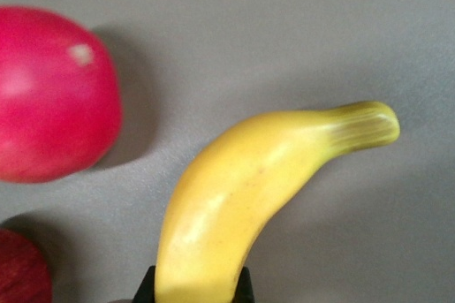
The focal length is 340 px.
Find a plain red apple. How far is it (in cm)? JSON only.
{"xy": [28, 105], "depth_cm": 11.9}
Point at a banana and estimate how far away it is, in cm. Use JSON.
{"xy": [248, 173], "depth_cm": 12.1}
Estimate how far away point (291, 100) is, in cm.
16.9
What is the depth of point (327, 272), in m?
0.172
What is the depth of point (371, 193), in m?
0.166
